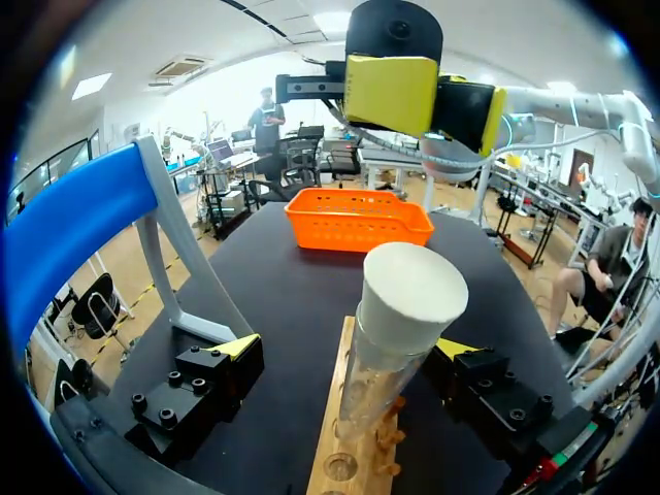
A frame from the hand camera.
Who is nearer to the camera, pixel (216, 103) or pixel (310, 353)? pixel (310, 353)
In terms of depth, which comes first from the camera: pixel (230, 179) or pixel (235, 95)? pixel (230, 179)
camera to pixel (194, 156) longer than camera to pixel (204, 100)? (Y/N) N
Looking at this photo, what's the depth of pixel (375, 196) in cm? 51 cm
